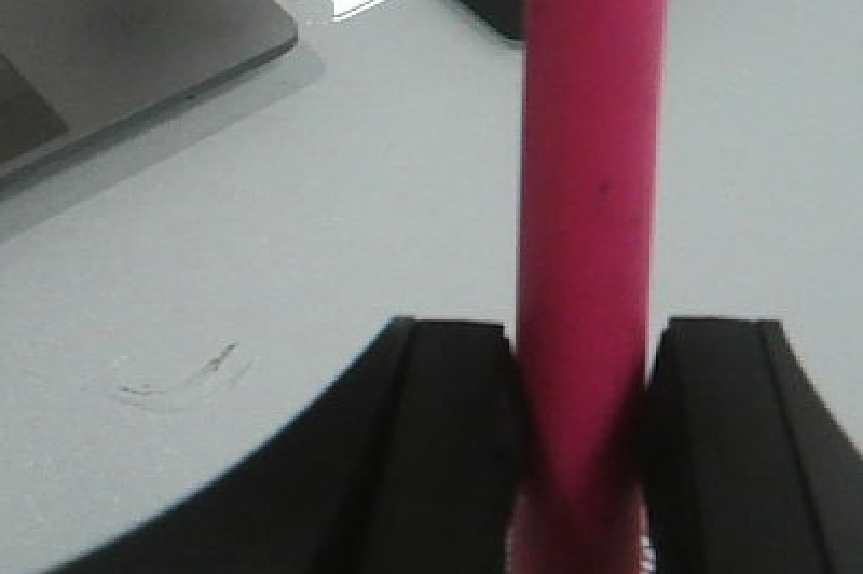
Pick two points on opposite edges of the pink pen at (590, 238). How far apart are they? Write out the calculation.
True span: about 1.3 cm
Edges: (521, 235), (650, 242)
Span in pixels = sqrt((650 - 521)^2 + (242 - 235)^2) = 129 px
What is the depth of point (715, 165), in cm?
36.6
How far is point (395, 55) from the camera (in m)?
0.384
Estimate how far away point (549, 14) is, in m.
0.097
